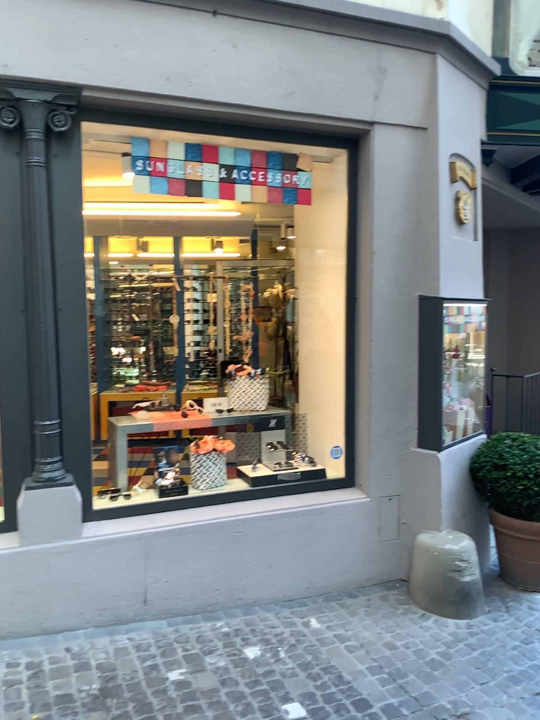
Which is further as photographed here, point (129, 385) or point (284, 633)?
point (129, 385)

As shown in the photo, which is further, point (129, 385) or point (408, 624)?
point (129, 385)

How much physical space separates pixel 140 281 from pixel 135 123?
1012 mm

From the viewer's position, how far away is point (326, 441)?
4184 millimetres

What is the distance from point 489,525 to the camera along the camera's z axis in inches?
167

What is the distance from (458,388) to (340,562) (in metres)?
1.46

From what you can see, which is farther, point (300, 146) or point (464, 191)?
point (464, 191)

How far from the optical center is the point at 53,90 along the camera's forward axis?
9.65 feet

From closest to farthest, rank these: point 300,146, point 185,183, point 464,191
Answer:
point 185,183 < point 300,146 < point 464,191

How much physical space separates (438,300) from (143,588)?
95.6 inches

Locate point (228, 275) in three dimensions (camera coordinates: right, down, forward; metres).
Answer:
(-0.30, -0.56, 4.09)

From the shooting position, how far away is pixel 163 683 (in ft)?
9.05

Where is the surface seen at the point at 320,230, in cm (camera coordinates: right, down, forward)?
(34, -87, 411)

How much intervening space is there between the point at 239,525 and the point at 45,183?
2.14 meters

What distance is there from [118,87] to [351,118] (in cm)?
135

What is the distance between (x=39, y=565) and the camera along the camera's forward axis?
10.1ft

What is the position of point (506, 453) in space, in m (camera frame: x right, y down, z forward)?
(1.55, 0.63, 3.96)

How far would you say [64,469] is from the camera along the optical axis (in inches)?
124

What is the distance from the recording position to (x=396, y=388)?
151 inches

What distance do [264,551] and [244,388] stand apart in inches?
45.1

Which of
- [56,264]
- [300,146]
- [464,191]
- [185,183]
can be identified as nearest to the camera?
[56,264]

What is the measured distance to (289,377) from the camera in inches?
176

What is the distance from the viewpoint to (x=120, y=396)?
3885mm
